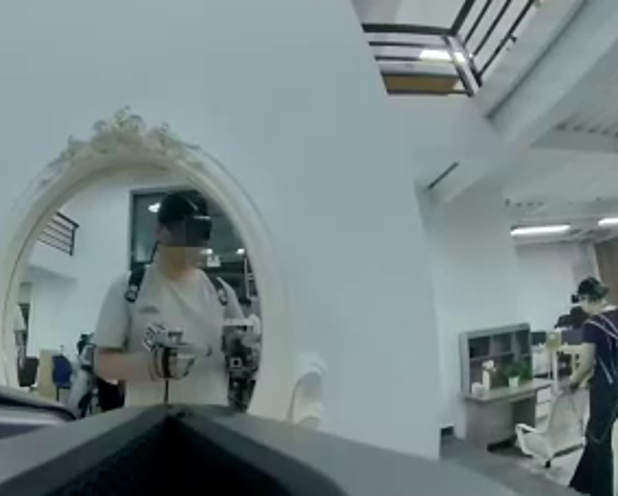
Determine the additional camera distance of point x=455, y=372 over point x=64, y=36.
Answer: 3.04m.
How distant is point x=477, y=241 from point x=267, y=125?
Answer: Roughly 3.90m.
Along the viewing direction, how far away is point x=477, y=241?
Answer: Close to 3.93m.
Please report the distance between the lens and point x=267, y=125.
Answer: It's roughly 0.57m from the lens.
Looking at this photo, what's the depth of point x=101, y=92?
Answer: Somewhere near 0.53m.
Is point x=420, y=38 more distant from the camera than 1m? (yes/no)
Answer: Yes
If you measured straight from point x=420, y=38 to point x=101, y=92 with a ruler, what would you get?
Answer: About 3.27m, straight-line.
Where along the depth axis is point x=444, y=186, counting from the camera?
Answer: Somewhere near 3.57m.
